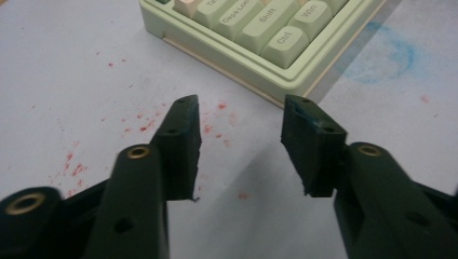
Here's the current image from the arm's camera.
Question: What is the camera-frame offset (left/right, up/down, forward/back) of the keyboard at (272, 42) relative to the Shift key at (261, 29)? Use m. Round it. Count right and up and forward as positive. Answer in JSON.
Answer: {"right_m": 0.01, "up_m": -0.01, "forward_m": 0.00}

Question: Looking at this image, is the Ctrl key at (288, 43) too wide for a gripper whose fingers open to 0.011 m? Answer in JSON.
Answer: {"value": true}

